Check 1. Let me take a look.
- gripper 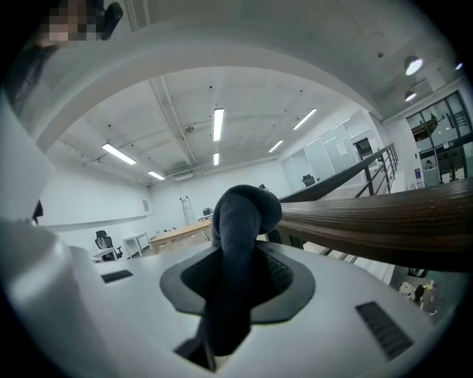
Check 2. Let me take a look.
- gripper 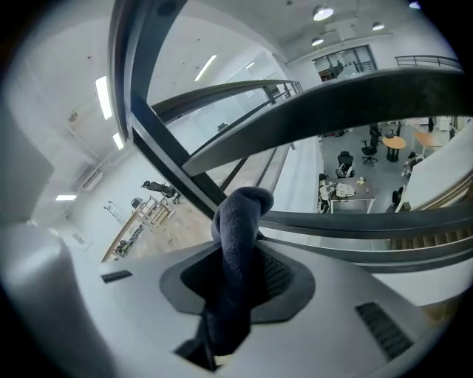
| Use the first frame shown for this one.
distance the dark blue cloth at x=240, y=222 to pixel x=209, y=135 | 4.72 metres |
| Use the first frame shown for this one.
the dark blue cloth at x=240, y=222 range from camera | 0.10 metres |
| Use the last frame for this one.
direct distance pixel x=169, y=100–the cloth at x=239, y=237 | 0.51 metres |
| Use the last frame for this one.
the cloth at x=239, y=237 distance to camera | 0.10 metres |
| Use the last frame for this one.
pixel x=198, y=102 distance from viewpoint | 0.42 metres |
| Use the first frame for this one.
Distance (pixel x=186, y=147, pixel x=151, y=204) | 4.05 metres |
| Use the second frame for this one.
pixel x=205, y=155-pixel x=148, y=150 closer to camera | Pixel x=205, y=155 |
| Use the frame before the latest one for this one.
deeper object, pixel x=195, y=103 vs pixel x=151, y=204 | Pixel x=151, y=204 |
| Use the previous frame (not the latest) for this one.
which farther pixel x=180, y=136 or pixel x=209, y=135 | Pixel x=209, y=135 |
